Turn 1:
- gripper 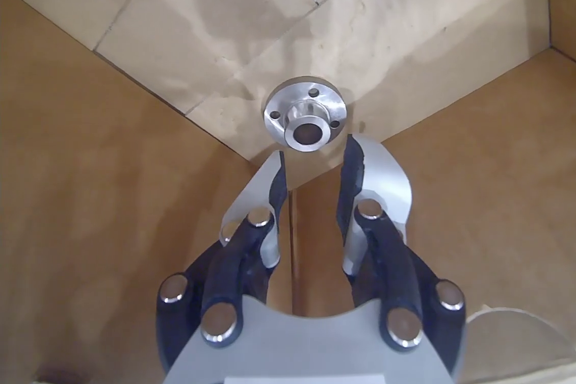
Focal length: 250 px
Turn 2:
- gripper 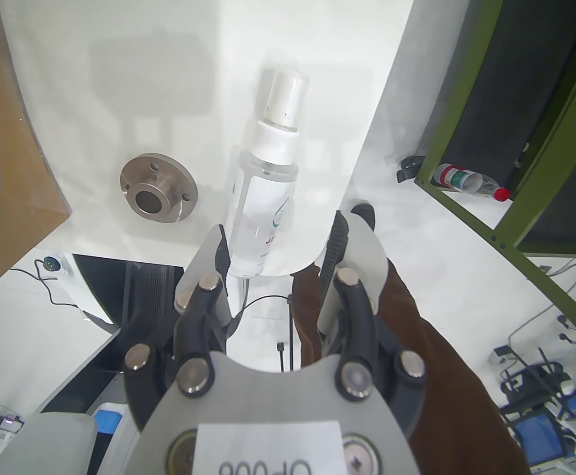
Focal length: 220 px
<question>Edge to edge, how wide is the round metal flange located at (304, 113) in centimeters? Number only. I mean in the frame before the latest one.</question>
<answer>5.4</answer>
